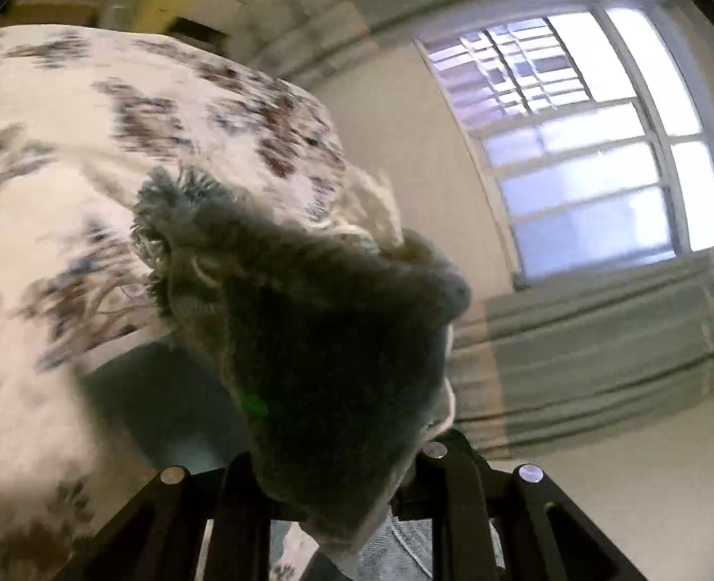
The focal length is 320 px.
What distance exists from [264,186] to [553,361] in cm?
151.1

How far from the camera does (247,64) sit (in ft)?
4.469

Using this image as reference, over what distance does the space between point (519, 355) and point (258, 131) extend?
4.851 feet

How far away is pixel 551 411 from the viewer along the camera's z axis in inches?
55.95

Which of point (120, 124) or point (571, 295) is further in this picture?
point (571, 295)

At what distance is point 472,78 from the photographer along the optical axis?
1375mm

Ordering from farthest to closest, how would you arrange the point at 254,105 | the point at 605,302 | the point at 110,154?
the point at 605,302 > the point at 254,105 > the point at 110,154

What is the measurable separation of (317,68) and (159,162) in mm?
1202

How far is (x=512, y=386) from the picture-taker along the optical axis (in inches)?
58.17

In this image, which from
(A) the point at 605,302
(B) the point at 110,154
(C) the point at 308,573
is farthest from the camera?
(A) the point at 605,302

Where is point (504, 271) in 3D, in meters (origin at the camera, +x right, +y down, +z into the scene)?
(0.693, -0.096, 1.387)

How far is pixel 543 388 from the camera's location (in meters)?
1.414

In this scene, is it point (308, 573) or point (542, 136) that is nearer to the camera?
point (308, 573)

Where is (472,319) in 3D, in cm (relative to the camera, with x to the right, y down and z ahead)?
(55.3, 13.4, 145.6)

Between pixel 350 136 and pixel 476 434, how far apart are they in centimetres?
174.0

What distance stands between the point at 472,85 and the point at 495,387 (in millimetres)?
1625

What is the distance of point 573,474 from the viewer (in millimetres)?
1117

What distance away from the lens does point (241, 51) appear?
1345mm

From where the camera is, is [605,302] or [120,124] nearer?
[120,124]

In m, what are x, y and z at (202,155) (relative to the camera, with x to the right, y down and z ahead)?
(-0.324, -0.289, 0.575)

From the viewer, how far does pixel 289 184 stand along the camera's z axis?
2.769 feet

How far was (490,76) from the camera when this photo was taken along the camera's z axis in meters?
1.339

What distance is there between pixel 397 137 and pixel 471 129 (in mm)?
423
